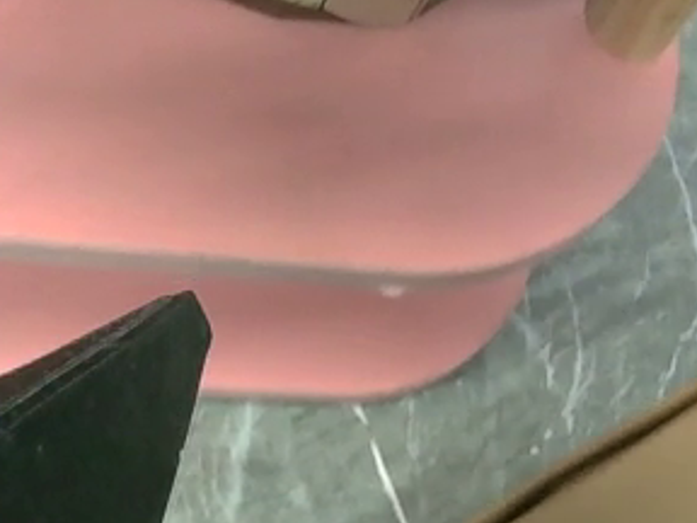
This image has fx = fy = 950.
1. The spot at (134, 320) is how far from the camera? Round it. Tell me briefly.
Close to 14cm.
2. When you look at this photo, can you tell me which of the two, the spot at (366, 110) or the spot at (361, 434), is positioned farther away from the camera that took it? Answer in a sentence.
The spot at (361, 434) is the farther one.
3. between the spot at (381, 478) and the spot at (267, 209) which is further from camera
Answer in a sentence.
The spot at (381, 478) is the farther one.
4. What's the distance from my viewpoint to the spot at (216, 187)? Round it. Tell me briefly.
Roughly 26cm from the viewpoint.
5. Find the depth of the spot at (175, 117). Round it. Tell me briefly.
26cm or so.
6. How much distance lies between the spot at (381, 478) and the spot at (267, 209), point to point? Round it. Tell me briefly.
About 21cm apart.
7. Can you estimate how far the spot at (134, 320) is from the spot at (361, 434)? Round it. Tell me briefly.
Just about 31cm.
